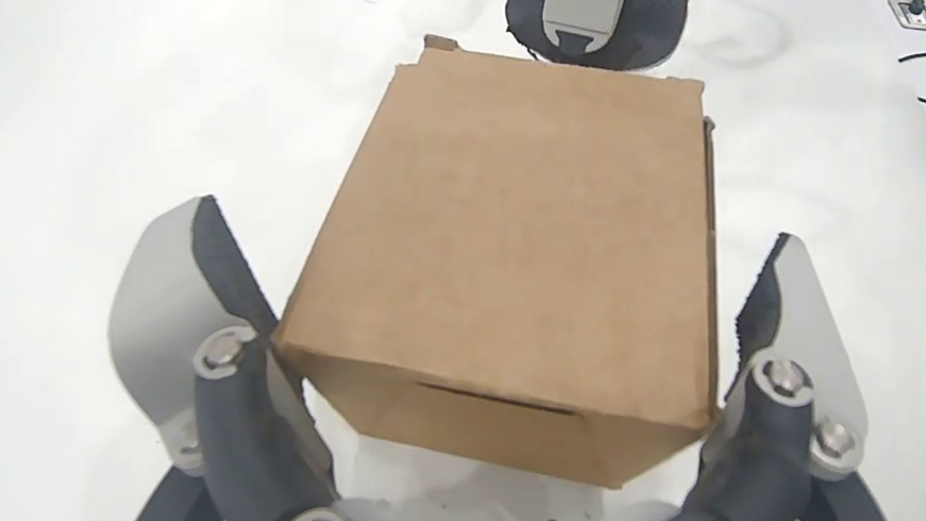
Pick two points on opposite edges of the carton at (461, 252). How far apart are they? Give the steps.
Real size ≈ 8.0 cm
Edge pixels: (320, 229), (714, 295)
Apparent size = √((714 - 320)² + (295 - 229)²) = 399 px
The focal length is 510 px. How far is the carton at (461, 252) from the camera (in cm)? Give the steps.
Distance from the camera = focal length · real size / apparent size = 510 · 8.0 / 399 = 10.2 cm
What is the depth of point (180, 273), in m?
0.082
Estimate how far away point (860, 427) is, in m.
0.079
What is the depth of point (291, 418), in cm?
8.2
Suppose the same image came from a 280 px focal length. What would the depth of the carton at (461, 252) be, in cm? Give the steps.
Distance from the camera = focal length · real size / apparent size = 280 · 8.0 / 399 = 5.6 cm
